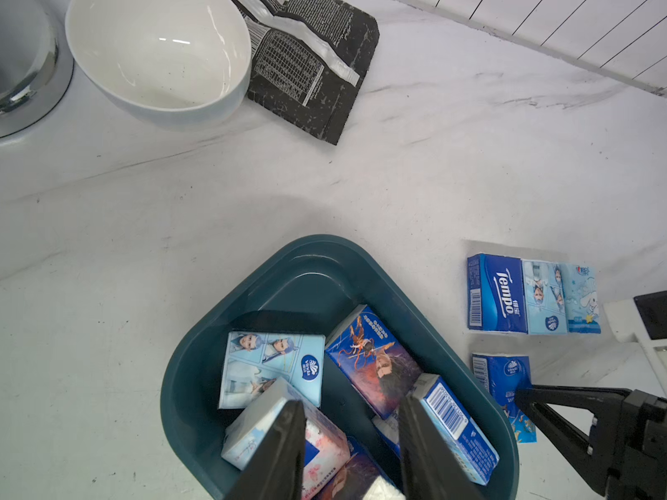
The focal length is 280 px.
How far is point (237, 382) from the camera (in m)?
0.201
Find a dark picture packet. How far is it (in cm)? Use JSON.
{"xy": [371, 367], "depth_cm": 22.7}
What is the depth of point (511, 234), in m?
0.332
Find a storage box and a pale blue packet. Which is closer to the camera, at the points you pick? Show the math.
Storage box: pixel (311, 277), depth ≈ 25.6 cm
Pale blue packet: pixel (272, 367), depth ≈ 20.8 cm
Depths: 20.8 < 25.6
Closer: pale blue packet
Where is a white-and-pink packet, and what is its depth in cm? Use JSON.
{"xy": [320, 436], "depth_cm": 19.3}
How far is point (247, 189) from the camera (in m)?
0.258
